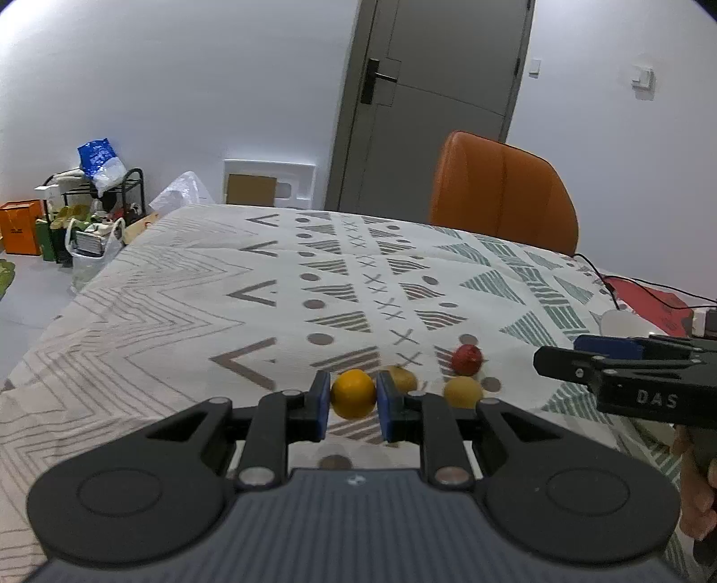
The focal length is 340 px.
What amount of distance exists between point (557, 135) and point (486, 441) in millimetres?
1552

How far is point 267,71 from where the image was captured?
1250mm

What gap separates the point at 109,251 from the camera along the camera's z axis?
1193 mm

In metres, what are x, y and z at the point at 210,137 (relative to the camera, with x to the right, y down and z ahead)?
(-0.711, -0.796, 1.384)

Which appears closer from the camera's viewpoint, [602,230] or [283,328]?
[283,328]

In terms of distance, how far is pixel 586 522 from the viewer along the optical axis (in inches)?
1.51

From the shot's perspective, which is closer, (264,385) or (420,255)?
(264,385)

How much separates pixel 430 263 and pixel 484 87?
5.105ft

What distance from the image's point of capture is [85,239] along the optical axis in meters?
1.15

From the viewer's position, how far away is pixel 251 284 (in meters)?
0.28

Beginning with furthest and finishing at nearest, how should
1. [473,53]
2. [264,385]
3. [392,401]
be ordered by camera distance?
[473,53], [264,385], [392,401]

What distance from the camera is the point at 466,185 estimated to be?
0.68m

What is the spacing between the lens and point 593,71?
2.733 ft

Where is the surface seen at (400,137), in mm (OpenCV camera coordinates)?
(224, -799, 1504)

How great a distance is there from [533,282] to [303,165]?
137.8 centimetres

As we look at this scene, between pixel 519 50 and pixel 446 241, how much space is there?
1656 millimetres

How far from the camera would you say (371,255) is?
0.38 metres

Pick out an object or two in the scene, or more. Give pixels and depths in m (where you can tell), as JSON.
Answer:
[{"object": "orange chair", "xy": [501, 192], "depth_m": 0.752}, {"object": "rack", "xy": [133, 176], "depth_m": 1.371}, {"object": "black cable", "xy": [650, 288]}, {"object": "small red fruit", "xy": [467, 358], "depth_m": 0.233}]
